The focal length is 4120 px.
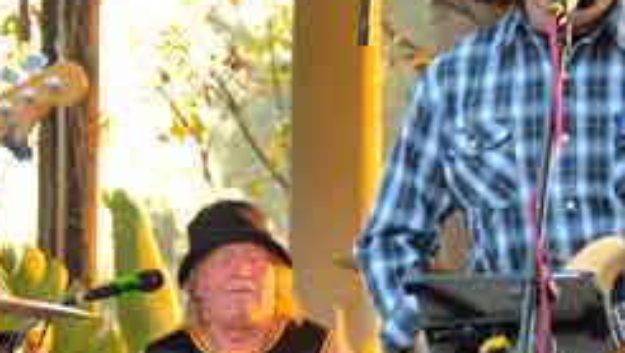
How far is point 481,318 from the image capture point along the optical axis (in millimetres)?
8008

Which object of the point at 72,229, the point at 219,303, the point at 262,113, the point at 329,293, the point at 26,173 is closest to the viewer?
the point at 219,303

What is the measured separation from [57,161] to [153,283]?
14.4m

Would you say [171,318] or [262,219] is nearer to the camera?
[262,219]

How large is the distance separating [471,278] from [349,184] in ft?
39.5

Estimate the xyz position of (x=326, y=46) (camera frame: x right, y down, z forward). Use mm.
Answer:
(68, -630, 20038)

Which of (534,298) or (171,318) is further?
(171,318)

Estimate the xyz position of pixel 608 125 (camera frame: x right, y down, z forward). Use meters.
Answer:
(0.60, -0.10, 8.31)

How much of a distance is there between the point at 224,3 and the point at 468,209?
3518 centimetres

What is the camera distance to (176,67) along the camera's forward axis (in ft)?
127

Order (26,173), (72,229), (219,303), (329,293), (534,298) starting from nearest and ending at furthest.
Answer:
(534,298) → (219,303) → (329,293) → (72,229) → (26,173)

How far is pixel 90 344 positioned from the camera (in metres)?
19.2

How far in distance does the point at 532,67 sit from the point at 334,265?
11316 millimetres

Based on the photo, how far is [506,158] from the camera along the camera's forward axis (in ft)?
27.7

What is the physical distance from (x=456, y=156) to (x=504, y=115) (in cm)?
17

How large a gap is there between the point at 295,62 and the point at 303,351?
5.56m

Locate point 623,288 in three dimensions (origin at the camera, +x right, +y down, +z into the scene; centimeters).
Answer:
(62, 22, 824)

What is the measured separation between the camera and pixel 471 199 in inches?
338

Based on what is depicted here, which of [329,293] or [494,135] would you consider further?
[329,293]

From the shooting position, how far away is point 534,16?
8518 mm

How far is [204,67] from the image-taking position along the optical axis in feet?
131

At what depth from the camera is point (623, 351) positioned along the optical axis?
8096mm

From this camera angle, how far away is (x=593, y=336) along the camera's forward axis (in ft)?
26.2
